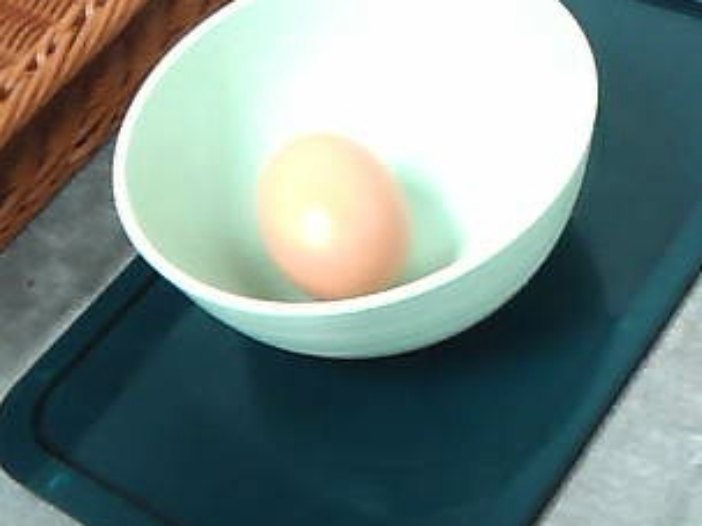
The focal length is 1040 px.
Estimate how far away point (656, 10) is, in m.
0.367
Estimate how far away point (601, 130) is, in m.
0.344
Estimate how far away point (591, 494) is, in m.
0.283
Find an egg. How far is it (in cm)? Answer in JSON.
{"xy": [332, 207], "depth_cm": 29.0}
